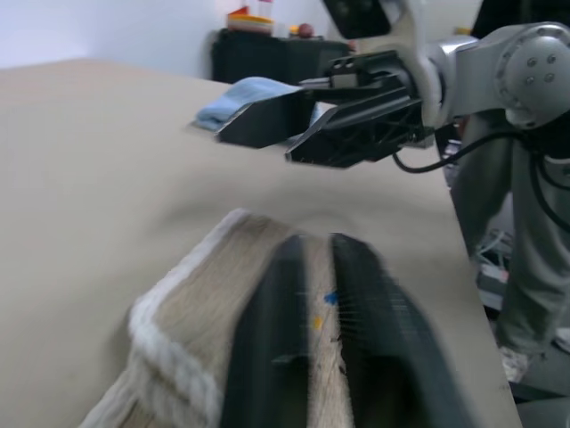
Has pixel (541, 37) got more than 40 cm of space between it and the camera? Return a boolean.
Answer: false
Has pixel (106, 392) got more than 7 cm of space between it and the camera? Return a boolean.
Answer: true
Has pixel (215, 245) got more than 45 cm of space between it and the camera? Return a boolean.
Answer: false
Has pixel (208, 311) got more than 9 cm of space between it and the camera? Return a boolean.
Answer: true
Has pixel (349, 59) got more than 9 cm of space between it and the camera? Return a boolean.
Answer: true
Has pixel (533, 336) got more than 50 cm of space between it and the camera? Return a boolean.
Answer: true
